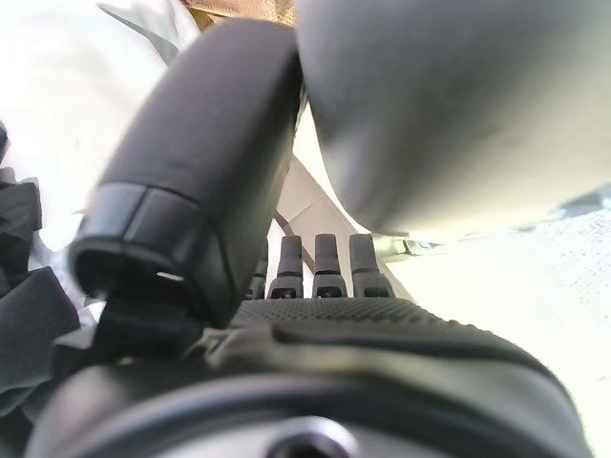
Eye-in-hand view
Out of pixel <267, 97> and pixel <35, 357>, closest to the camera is pixel <267, 97>.
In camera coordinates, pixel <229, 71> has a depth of 7 cm.
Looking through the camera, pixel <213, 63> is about 7 cm away.
